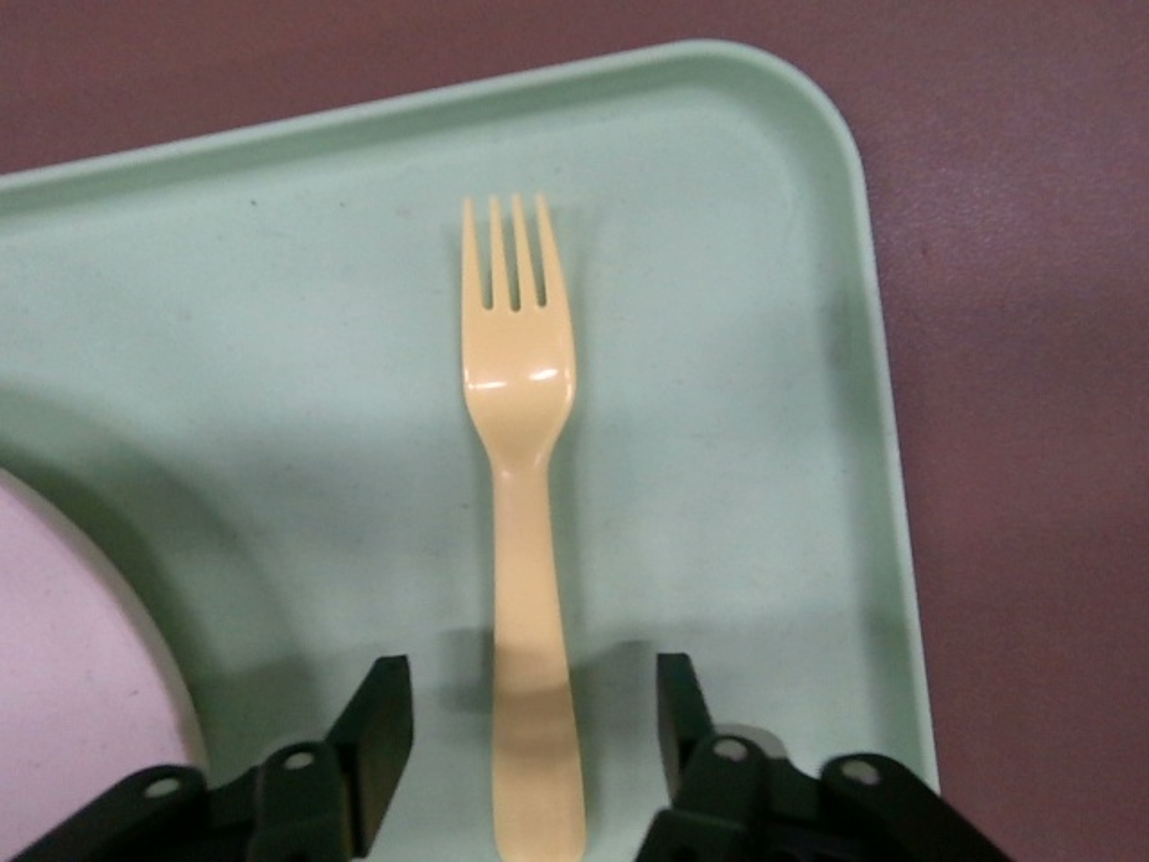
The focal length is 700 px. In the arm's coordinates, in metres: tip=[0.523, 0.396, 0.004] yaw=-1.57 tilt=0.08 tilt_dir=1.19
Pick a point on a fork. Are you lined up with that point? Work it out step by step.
Fork: at (521, 521)
Where the gripper would land: (533, 686)
Offset right in the image ≈ -0.002 m
Offset up in the image ≈ 0.040 m
Image right, in the arm's axes = (cos(yaw), sin(yaw)) = (cos(-1.57), sin(-1.57)) = (0.001, -1.000)
Image up, in the arm's axes = (-sin(yaw), cos(yaw)) = (1.000, 0.001)
Move = offset right × image right + offset up × image up = -0.002 × (0.001, -1.000) + 0.040 × (1.000, 0.001) = (0.040, 0.002) m
Goal = tip + move = (0.523, 0.396) + (0.040, 0.002) = (0.563, 0.398) m
Length of the move = √(0.040² + 0.002²) = 0.040 m
Lined up (within 0.02 m)? 0.040 ≥ 0.02, so no
